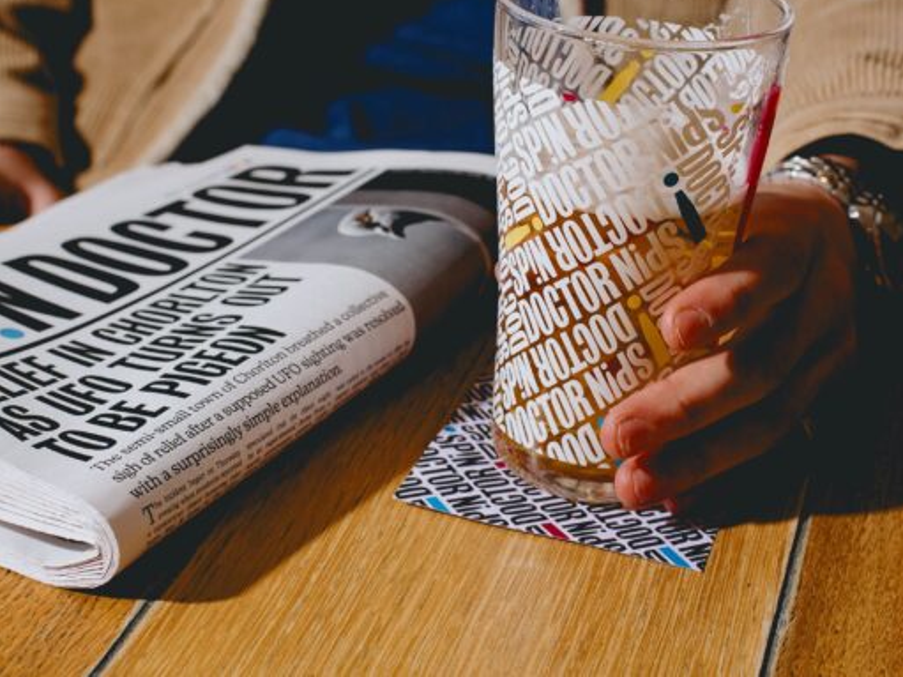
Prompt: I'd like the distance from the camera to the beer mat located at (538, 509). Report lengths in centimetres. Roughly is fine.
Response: 46

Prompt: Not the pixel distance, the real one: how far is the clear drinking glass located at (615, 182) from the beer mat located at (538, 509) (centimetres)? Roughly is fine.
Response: 10

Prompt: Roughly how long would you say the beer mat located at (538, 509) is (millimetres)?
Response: 88

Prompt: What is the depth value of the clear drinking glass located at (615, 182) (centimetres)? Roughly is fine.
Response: 43

